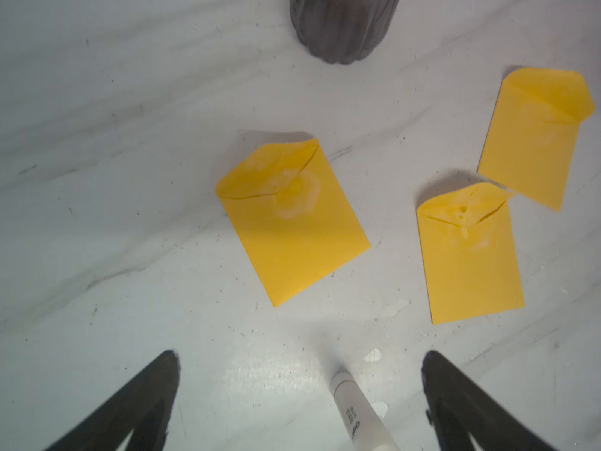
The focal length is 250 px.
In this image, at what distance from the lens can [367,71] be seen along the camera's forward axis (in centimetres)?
26.8

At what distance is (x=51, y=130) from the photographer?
0.741 feet

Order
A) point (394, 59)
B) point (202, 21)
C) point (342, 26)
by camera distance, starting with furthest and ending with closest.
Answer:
1. point (394, 59)
2. point (202, 21)
3. point (342, 26)

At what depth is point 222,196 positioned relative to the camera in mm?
239

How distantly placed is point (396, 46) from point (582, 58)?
0.813ft

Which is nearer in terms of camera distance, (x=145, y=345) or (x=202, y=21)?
(x=145, y=345)

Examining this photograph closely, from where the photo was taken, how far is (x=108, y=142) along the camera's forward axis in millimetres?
231

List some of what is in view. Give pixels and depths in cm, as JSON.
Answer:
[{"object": "glue stick", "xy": [358, 413], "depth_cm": 18.6}]

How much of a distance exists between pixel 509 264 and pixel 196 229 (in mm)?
330

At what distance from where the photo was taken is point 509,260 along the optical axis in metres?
0.275

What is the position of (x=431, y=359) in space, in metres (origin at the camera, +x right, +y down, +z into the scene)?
(0.049, 0.047, 0.094)

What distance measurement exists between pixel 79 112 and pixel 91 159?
0.138 feet

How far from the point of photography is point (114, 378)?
0.219 meters

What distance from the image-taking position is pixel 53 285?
21.8 cm

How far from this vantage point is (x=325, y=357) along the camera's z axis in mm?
243

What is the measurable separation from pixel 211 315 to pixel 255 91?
0.206m

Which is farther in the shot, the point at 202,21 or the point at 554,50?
the point at 554,50

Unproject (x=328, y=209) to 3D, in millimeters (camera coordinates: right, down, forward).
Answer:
(27, -15, 252)
